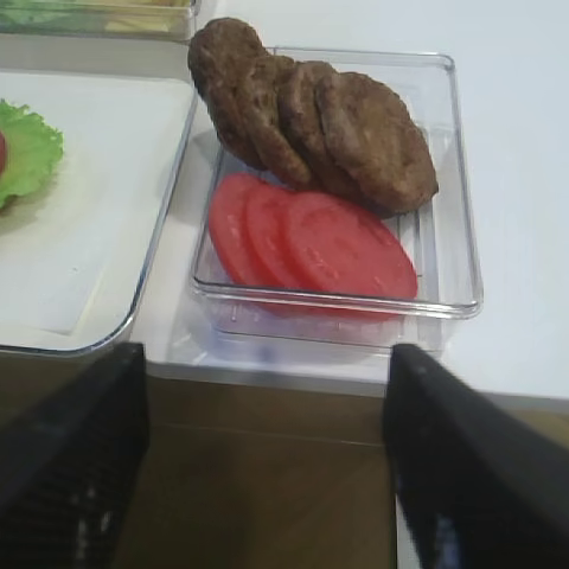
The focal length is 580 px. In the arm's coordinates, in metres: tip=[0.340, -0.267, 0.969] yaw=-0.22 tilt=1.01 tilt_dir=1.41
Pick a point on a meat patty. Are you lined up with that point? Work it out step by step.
Meat patty: pixel (372, 136)
Spot straight below the gripper: (295, 537)
Gap right in the picture ≈ 0.050 m
Gap up in the picture ≈ 0.196 m
Picture right, in the arm's axes = (cos(yaw), sin(yaw)) = (cos(-0.22), sin(-0.22)) = (0.976, -0.218)
Picture up, in the arm's axes = (-sin(yaw), cos(yaw)) = (0.218, 0.976)
Move = gap right × picture right + gap up × picture up = 0.050 × (0.976, -0.218) + 0.196 × (0.218, 0.976) = (0.092, 0.180) m
New position = tip + move = (0.340, -0.267) + (0.092, 0.180) = (0.432, -0.087) m
Length of the move = √(0.092² + 0.180²) = 0.202 m
Lined up (within 0.02 m)? 0.202 ≥ 0.02, so no
